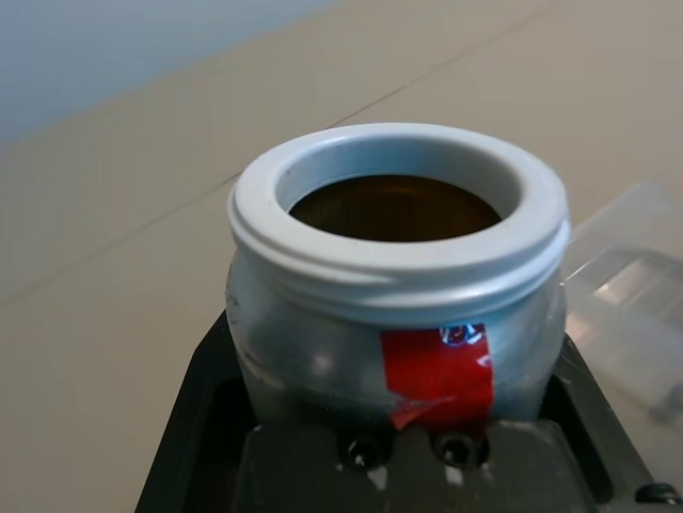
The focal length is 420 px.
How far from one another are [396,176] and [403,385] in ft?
0.158

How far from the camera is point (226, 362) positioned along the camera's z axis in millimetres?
82

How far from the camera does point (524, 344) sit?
2.66 inches

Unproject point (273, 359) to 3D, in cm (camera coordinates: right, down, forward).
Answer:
(-1.2, 1.6, 6.8)

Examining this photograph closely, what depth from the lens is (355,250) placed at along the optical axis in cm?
6.1

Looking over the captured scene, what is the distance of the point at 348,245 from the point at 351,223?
0.119 ft

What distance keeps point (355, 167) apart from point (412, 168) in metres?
0.012

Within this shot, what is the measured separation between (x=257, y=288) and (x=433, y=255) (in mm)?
29

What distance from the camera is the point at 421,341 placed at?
6.2 cm

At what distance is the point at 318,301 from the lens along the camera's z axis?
6.2cm

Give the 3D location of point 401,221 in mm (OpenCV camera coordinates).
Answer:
(13, -9, 97)

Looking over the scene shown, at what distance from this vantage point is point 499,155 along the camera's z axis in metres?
0.081

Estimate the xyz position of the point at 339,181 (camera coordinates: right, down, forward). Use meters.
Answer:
(-0.001, -0.017, 0.091)

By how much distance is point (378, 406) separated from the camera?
0.063 m

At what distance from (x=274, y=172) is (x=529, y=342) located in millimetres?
53

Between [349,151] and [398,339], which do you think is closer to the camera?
[398,339]

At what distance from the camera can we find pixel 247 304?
0.233ft

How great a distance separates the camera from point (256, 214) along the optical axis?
6.6 cm

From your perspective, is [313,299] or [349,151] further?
[349,151]

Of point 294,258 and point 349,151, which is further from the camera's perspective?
point 349,151
